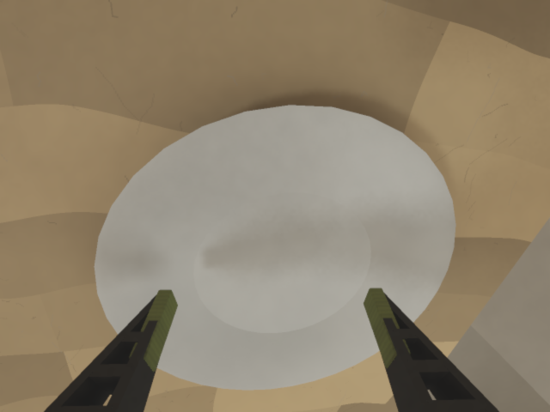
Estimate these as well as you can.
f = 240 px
Estimate depth: the plate near [276, 243]. Give it in cm. Number only.
=> 11.6
What's the camera depth reading for the spot at pixel [23, 195] in cm? Number only.
=> 9.3
Which one is closer up, the spot at pixel [395, 164] or the spot at pixel [465, 309]?
=> spot at pixel [395, 164]
Estimate depth: the spot at pixel [186, 224]. Give it in cm. Number only.
=> 9.9
